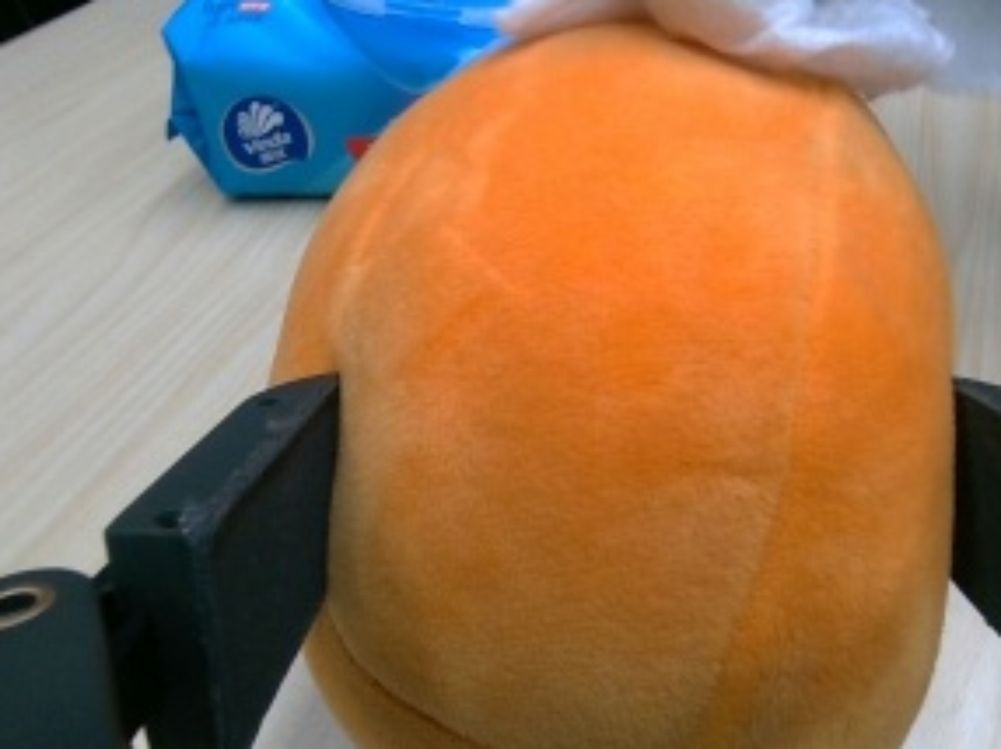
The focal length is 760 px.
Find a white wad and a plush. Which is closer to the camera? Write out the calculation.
White wad: at (736, 8), depth ~ 8.8 cm
Plush: at (635, 421), depth ~ 6.6 cm
Depths: 6.6 < 8.8
Answer: plush
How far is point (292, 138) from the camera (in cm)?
28.1
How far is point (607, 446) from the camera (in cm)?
6.7
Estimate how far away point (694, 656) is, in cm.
6.5
